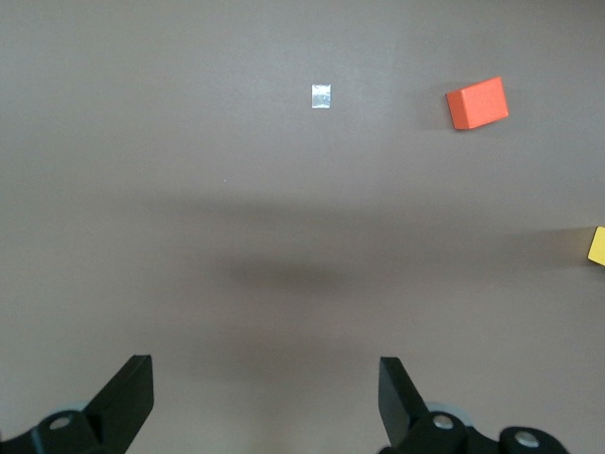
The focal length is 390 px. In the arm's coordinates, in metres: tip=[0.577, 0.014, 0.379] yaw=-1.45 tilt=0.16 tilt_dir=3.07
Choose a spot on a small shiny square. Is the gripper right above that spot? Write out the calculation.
Small shiny square: at (322, 91)
Where the gripper would land: (291, 198)
Error right in the picture ~ 0.042 m
Error up in the picture ~ 0.142 m
Picture right, in the arm's axes = (cos(yaw), sin(yaw)) = (cos(-1.45), sin(-1.45)) = (0.121, -0.993)
Picture up, in the arm's axes = (-sin(yaw), cos(yaw)) = (0.993, 0.121)
Move = error right * picture right + error up * picture up = 0.042 * (0.121, -0.993) + 0.142 * (0.993, 0.121) = (0.146, -0.025) m
New position = tip + move = (0.577, 0.014) + (0.146, -0.025) = (0.723, -0.011) m
Length of the move = sqrt(0.146**2 + (-0.025)**2) = 0.148 m
Lined up (within 0.02 m)? 0.148 >= 0.02, so no
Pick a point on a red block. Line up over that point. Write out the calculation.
Red block: at (477, 105)
Where the gripper would land: (291, 198)
Error right in the picture ~ 0.226 m
Error up in the picture ~ 0.120 m
Picture right, in the arm's axes = (cos(yaw), sin(yaw)) = (cos(-1.45), sin(-1.45)) = (0.121, -0.993)
Picture up, in the arm's axes = (-sin(yaw), cos(yaw)) = (0.993, 0.121)
Move = error right * picture right + error up * picture up = 0.226 * (0.121, -0.993) + 0.120 * (0.993, 0.121) = (0.147, -0.210) m
New position = tip + move = (0.577, 0.014) + (0.147, -0.210) = (0.724, -0.196) m
Length of the move = sqrt(0.147**2 + (-0.210)**2) = 0.256 m
Lined up already (within 0.02 m)? 0.256 >= 0.02, so no
